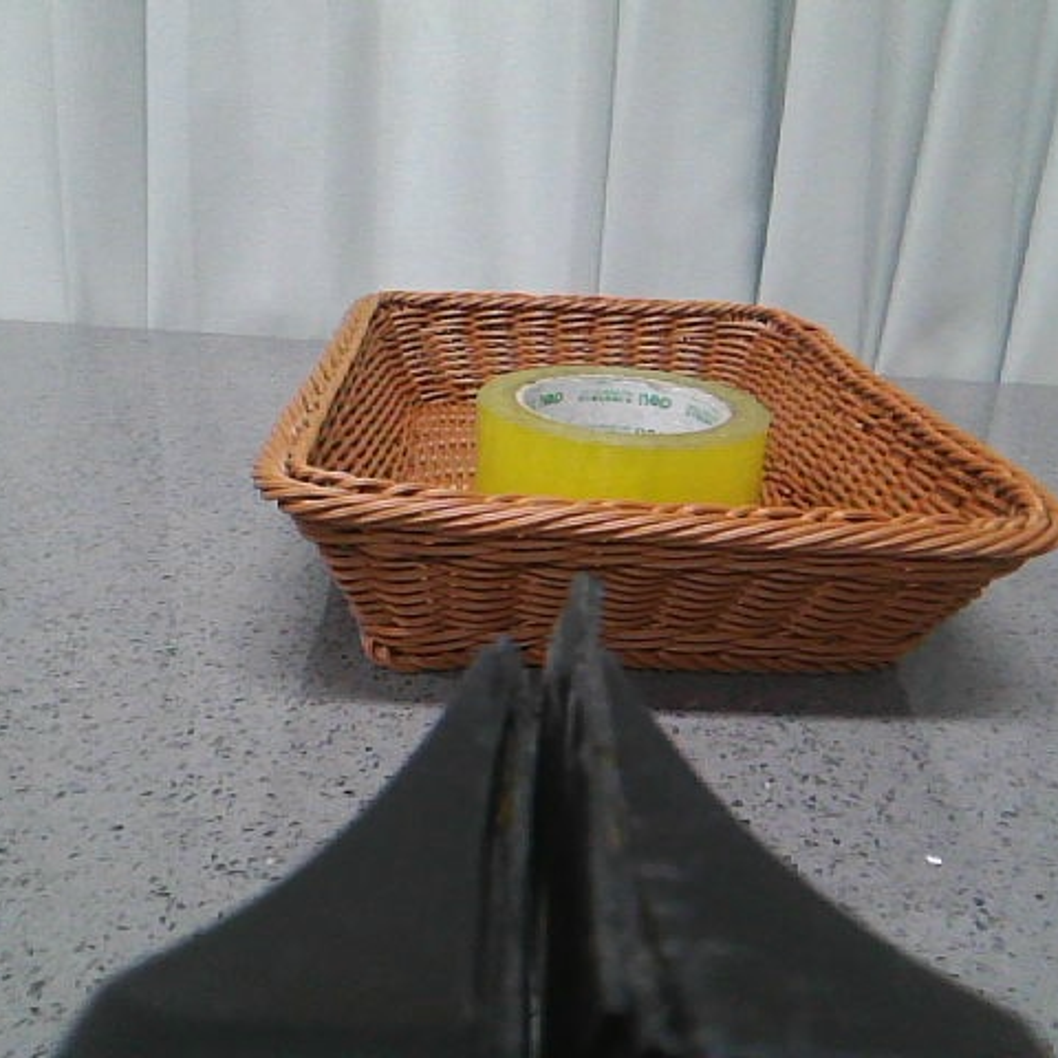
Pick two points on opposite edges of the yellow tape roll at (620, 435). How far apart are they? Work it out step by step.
Real size ≈ 10.4 cm
Opposite edges: (478, 427), (766, 443)
Size in the image = √((766 - 478)² + (443 - 427)²) = 288 px
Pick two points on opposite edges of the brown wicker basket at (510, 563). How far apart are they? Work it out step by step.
Real size ≈ 23.9 cm
Opposite edges: (256, 482), (1037, 482)
Size in the image = 1037 - 256 = 781 px
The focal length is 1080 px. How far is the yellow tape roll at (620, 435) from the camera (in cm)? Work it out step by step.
Depth = focal length · real size / size in the image = 1080 · 10.4 / 288 = 39.0 cm
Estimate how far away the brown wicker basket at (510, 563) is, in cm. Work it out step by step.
Depth = focal length · real size / size in the image = 1080 · 23.9 / 781 = 33.0 cm
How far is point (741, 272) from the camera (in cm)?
77.6
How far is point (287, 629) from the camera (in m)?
0.36
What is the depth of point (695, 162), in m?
0.75
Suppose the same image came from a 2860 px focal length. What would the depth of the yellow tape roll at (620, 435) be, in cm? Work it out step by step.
Depth = focal length · real size / size in the image = 2860 · 10.4 / 288 = 103.3 cm
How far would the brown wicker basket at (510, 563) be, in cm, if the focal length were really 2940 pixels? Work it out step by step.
Depth = focal length · real size / size in the image = 2940 · 23.9 / 781 = 90.0 cm
